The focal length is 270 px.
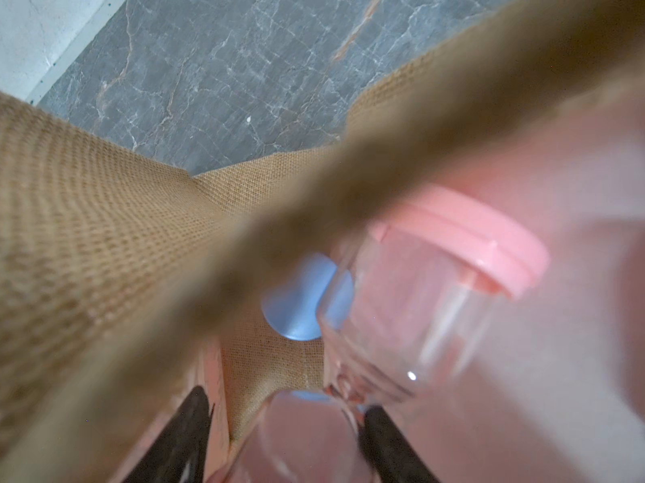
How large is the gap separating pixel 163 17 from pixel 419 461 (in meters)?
0.338

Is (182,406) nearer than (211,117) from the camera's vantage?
Yes

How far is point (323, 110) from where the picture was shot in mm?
223

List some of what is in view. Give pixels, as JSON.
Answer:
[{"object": "blue hourglass", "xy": [300, 300]}]

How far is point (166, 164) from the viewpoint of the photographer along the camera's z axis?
0.242 meters

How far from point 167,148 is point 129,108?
57 millimetres

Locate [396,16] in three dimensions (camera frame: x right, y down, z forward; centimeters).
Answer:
(5.3, -15.5, 21.0)

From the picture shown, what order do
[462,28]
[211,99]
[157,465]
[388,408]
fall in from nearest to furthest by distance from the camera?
1. [157,465]
2. [388,408]
3. [462,28]
4. [211,99]

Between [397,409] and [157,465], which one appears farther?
[397,409]

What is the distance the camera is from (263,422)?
0.060m

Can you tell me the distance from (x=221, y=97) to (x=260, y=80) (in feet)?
0.126

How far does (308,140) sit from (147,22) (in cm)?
19.0

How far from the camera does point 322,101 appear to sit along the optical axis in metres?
0.222

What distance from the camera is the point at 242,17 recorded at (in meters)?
0.223

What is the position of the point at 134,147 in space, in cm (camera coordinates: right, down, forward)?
(-18.7, -8.7, 24.7)

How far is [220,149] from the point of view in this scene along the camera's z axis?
0.775ft

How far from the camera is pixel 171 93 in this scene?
23.7 cm

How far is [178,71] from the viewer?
0.768 feet
